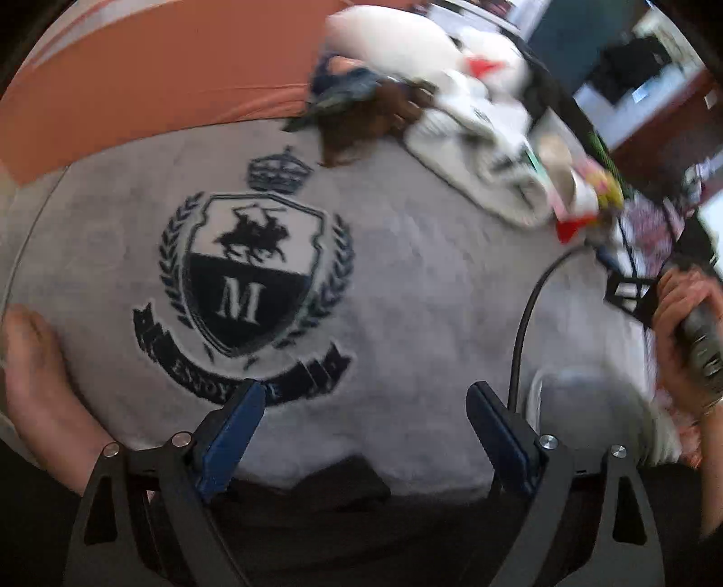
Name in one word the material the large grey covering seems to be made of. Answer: Fabric
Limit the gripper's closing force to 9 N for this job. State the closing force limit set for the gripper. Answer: 9 N
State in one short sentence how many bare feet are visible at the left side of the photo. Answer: There is one bare foot.
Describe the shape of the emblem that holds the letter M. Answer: A shield
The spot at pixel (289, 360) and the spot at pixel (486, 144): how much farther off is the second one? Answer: 4 centimetres
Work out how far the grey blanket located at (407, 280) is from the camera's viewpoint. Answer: 17 centimetres
